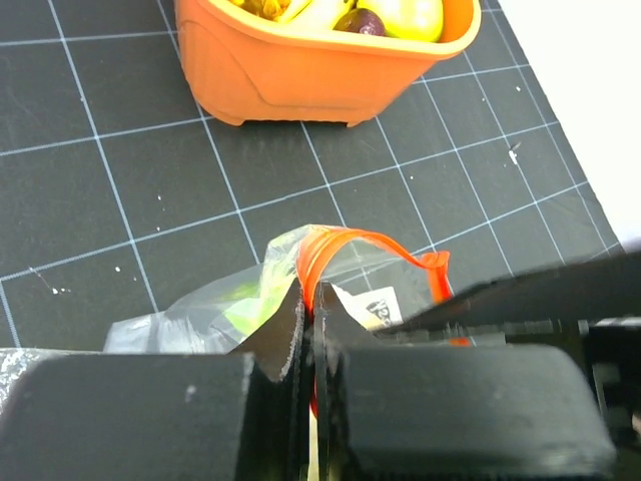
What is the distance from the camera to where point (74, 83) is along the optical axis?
1.232 ft

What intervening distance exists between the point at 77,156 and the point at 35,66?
9.7 centimetres

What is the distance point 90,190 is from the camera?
0.357 meters

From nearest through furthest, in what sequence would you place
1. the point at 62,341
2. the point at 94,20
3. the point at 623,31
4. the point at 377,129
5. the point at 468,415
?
the point at 468,415 → the point at 62,341 → the point at 94,20 → the point at 377,129 → the point at 623,31

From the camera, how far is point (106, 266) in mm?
346

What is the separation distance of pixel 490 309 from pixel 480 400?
0.387ft

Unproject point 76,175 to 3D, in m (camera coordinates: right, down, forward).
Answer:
(-0.223, -0.061, 0.356)

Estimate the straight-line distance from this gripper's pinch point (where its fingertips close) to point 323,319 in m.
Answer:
0.046

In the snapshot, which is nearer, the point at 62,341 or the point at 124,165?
the point at 62,341

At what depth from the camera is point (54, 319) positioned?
322 millimetres

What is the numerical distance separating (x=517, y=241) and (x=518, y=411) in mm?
569

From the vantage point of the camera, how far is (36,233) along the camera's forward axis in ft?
1.090

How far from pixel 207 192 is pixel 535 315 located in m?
0.334

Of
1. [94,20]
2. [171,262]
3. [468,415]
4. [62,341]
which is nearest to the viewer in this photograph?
[468,415]

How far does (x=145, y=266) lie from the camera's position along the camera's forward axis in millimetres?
358

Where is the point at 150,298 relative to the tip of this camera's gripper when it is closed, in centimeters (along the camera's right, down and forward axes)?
(-15.0, 3.2, 20.3)

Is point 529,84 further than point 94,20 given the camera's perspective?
Yes

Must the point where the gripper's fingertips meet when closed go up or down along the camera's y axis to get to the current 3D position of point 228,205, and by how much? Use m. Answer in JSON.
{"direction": "up", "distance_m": 0.056}

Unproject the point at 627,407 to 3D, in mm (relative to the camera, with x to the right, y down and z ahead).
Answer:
(109, 58, 138)

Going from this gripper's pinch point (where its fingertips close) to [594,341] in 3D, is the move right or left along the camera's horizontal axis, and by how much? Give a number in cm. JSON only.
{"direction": "right", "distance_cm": 10.4}

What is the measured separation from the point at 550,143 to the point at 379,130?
318mm

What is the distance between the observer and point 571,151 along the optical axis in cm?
63.8

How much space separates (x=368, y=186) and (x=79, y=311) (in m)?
0.321

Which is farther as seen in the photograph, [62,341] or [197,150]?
[197,150]

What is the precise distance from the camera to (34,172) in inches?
13.52

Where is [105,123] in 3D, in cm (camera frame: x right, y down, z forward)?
(-20.9, -11.5, 37.7)

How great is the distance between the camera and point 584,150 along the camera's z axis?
639 millimetres
